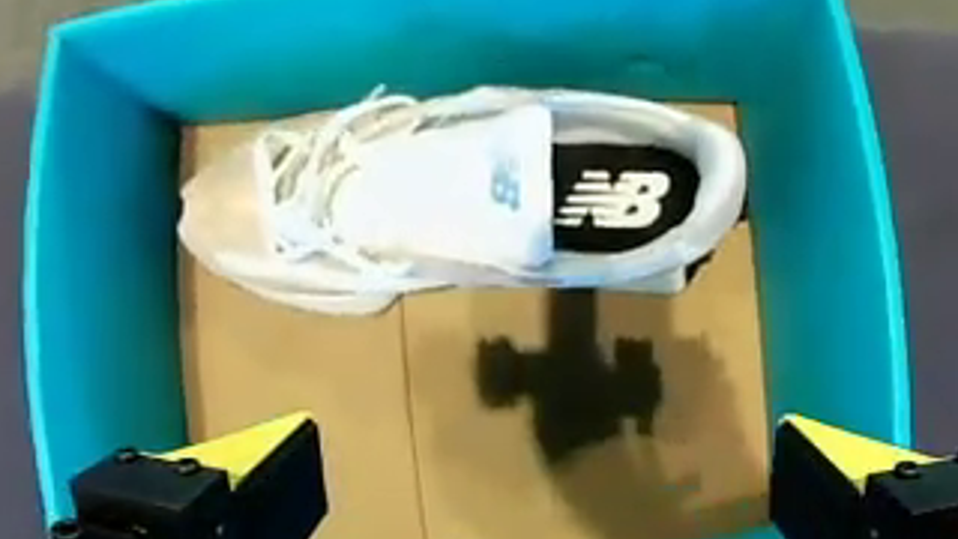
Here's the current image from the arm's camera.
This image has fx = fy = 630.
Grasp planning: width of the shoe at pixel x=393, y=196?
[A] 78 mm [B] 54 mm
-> [A] 78 mm
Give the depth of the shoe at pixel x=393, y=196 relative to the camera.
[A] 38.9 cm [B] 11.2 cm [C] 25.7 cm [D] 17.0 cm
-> [C] 25.7 cm
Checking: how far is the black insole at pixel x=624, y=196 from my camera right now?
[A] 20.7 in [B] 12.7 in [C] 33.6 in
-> [B] 12.7 in
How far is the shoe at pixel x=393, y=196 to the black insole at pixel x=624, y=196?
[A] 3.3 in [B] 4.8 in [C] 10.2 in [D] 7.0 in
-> [B] 4.8 in
